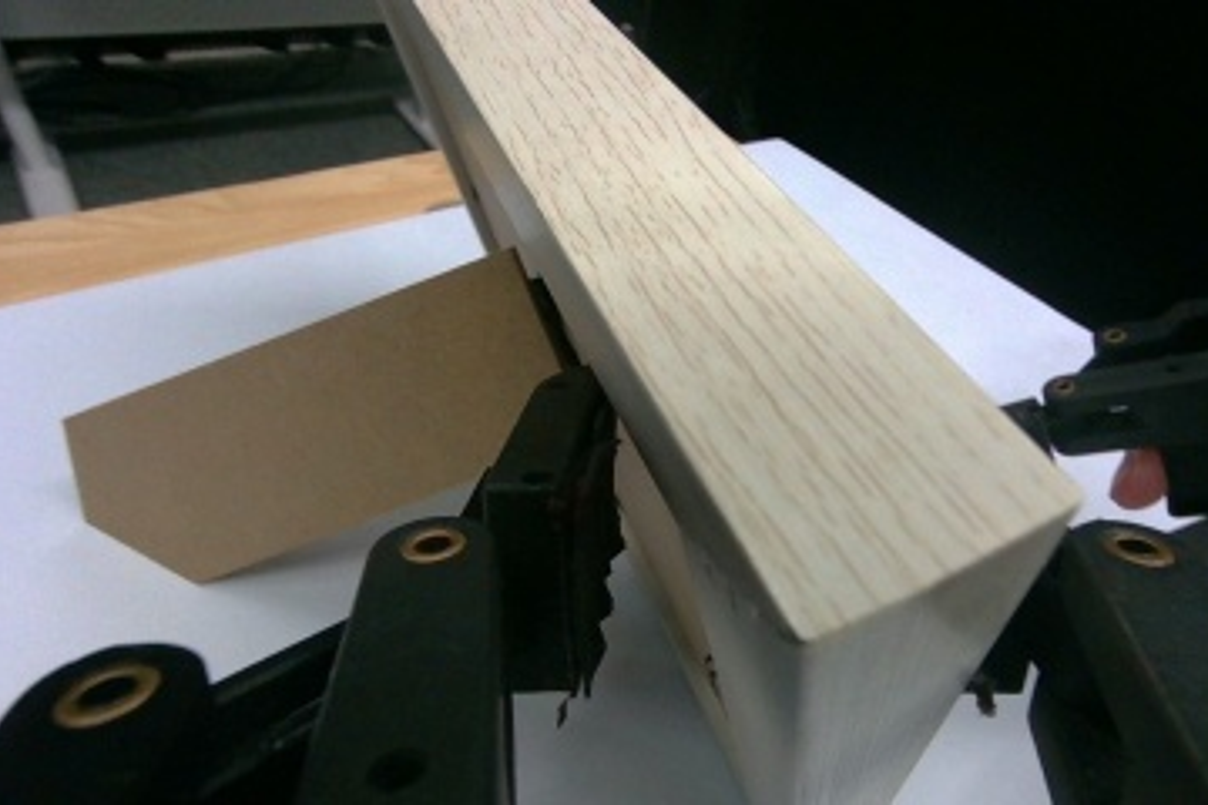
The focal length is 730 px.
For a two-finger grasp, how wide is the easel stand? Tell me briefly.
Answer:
Approximately 5.7 centimetres.
